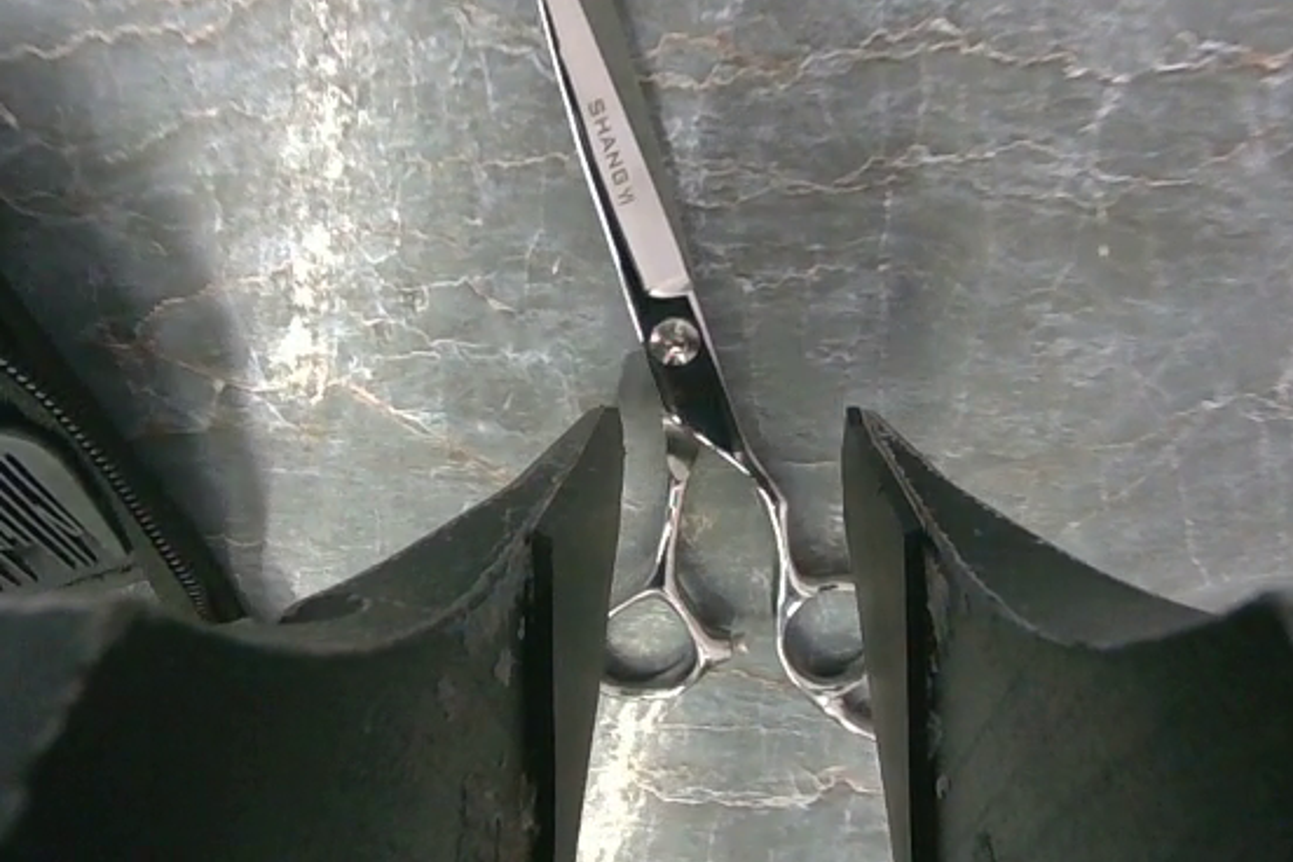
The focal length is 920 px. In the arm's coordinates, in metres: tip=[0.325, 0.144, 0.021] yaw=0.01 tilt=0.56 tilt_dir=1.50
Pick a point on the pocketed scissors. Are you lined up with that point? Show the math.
Pocketed scissors: at (579, 15)
Going straight down, the gripper lands at: (730, 407)
Gap right in the picture ≈ -0.022 m
Gap up in the picture ≈ 0.064 m
Picture right, in the arm's axes = (cos(yaw), sin(yaw)) = (cos(0.01), sin(0.01)) = (1.000, 0.010)
Picture up, in the arm's axes = (-sin(yaw), cos(yaw)) = (-0.010, 1.000)
Move = gap right × picture right + gap up × picture up = -0.022 × (1.000, 0.010) + 0.064 × (-0.010, 1.000) = (-0.023, 0.064) m
New position = tip + move = (0.325, 0.144) + (-0.023, 0.064) = (0.302, 0.208) m
Distance to move = √((-0.023)² + 0.064²) = 0.068 m
Lined up (within 0.02 m)? 0.068 ≥ 0.02, so no
